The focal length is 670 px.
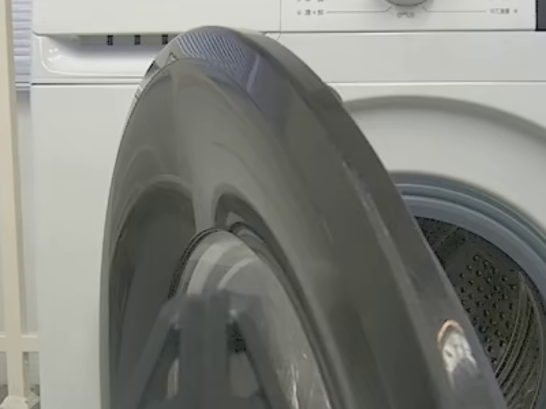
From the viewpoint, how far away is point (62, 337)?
53.3cm

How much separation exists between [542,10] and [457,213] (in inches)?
6.20

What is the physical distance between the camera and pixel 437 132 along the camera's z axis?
516mm

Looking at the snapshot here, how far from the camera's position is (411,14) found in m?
0.504

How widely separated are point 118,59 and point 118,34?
19 mm

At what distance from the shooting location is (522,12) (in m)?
0.501

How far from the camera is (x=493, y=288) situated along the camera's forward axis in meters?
0.567

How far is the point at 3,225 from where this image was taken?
1.234 m

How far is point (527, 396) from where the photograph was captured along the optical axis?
56.8cm

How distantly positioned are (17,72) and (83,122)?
0.776 meters

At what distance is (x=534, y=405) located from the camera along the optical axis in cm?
56.8

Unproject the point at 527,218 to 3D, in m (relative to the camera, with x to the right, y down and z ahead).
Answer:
(0.190, 0.011, 0.529)

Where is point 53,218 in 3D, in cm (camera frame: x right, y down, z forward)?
(-16.8, 1.1, 51.5)

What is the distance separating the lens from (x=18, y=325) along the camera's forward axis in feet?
4.208

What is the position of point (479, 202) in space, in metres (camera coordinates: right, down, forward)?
(0.153, -0.001, 0.522)
